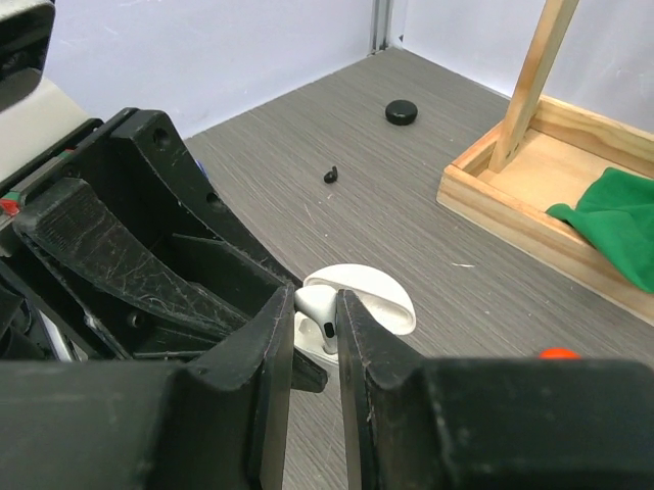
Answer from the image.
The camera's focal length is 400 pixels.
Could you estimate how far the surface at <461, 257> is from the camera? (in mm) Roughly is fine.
452
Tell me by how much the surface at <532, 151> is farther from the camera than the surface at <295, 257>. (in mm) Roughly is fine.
96
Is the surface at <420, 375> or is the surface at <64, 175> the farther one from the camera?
surface at <64, 175>
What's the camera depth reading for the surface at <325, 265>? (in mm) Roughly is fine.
450
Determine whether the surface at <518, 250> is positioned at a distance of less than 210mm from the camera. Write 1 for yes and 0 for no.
0
